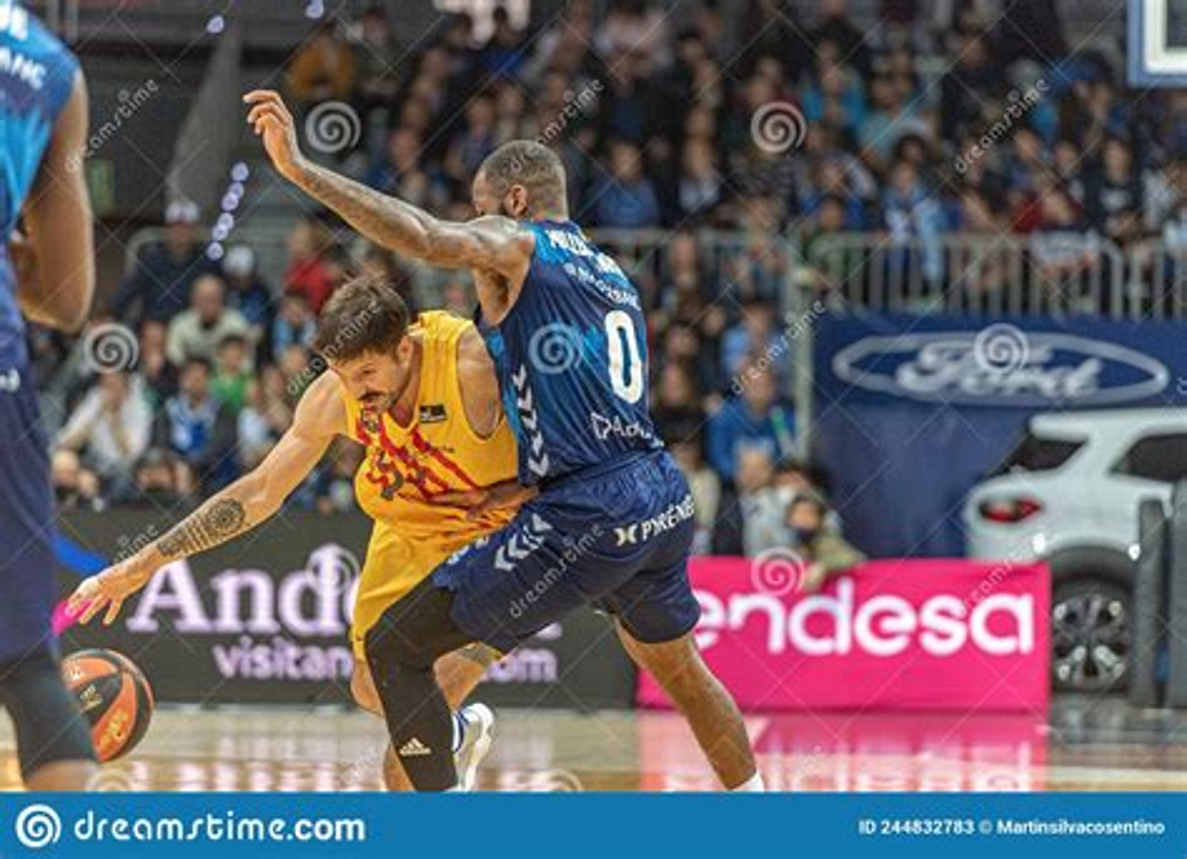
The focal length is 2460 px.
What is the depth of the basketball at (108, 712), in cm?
707.4
